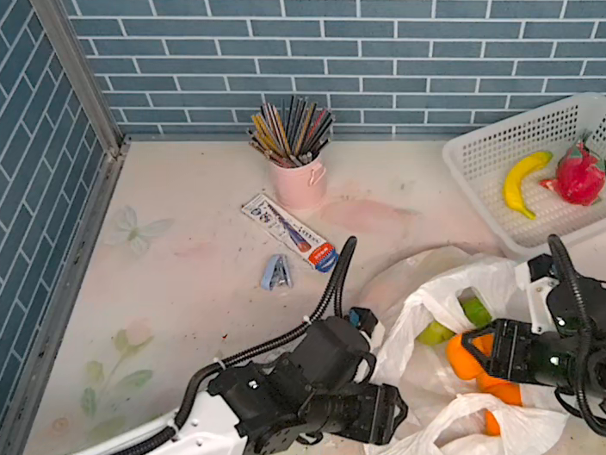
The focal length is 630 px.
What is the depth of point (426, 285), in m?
0.812
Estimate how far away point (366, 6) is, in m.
1.044
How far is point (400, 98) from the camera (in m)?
1.198
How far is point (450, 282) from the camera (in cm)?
81.3
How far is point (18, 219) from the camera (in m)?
0.961
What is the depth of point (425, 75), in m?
1.166
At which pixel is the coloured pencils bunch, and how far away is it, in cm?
(294, 131), 107.4 cm
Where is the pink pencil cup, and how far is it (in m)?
(300, 189), 1.091 m
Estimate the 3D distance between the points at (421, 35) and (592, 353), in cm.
65.5
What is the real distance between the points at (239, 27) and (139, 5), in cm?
16.3
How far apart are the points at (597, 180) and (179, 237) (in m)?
0.722
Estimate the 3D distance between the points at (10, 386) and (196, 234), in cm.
35.1
